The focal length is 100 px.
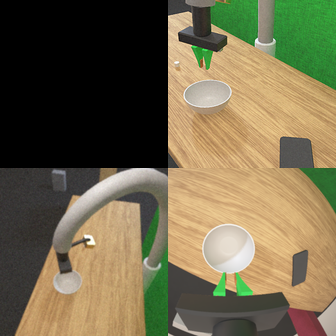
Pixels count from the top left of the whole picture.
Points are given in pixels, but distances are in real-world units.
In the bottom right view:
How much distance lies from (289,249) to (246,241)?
166 mm

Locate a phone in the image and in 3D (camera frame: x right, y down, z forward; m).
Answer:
[299,267], at (0.196, 0.061, 0.366)

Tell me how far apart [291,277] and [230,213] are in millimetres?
342

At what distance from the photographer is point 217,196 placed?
0.228 m

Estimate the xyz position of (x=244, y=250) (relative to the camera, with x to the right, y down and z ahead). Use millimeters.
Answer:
(-21, -3, 282)

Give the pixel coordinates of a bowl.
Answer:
(228, 248)

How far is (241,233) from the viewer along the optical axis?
257 mm

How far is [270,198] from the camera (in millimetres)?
261

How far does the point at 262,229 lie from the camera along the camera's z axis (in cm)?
28.9

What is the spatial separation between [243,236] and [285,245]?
0.154 m

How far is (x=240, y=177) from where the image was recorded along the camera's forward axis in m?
0.221

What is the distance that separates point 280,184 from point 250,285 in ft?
1.187

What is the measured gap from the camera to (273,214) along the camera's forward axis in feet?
0.915

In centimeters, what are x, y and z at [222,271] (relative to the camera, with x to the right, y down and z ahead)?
(-7.9, 5.4, 25.5)

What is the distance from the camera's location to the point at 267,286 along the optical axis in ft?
1.228

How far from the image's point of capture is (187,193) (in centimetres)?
20.0
